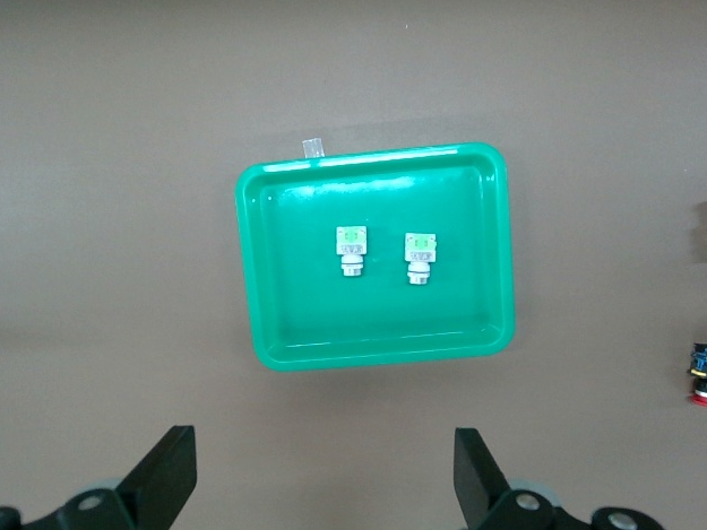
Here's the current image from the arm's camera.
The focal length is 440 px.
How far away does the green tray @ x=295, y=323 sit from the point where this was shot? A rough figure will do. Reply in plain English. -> The distance from the camera to the green tray @ x=295, y=323 is 58cm.
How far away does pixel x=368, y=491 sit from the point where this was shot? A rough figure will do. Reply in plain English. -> The distance from the camera to pixel x=368, y=491 is 60cm.
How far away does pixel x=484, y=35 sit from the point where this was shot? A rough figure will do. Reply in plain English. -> The distance from the camera to pixel x=484, y=35 is 54cm.
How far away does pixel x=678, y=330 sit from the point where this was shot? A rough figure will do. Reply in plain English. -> The distance from the camera to pixel x=678, y=330 is 57cm.
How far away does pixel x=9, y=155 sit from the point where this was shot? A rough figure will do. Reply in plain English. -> The distance from the camera to pixel x=9, y=155 is 57cm.
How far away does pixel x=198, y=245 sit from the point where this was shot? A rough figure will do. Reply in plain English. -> The distance from the camera to pixel x=198, y=245 is 58cm.
